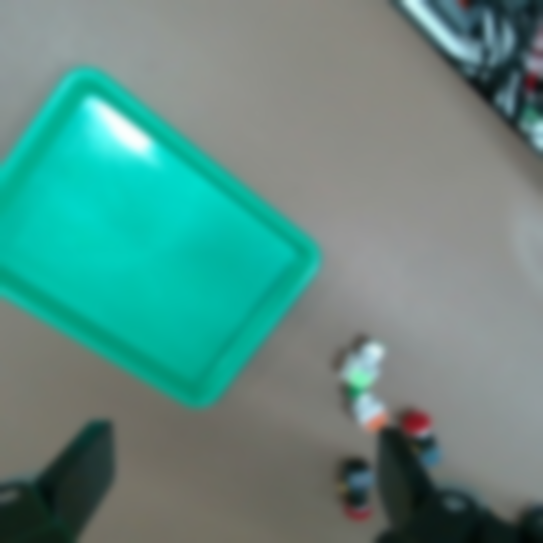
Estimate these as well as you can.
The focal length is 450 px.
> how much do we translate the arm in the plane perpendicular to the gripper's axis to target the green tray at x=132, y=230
152 millimetres left and 89 millimetres up to line up with the green tray at x=132, y=230.
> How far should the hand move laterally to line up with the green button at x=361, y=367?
Best guess: 125 millimetres right.
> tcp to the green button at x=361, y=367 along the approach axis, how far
It's 422 millimetres.
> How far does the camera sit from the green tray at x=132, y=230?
510 millimetres, roughly.
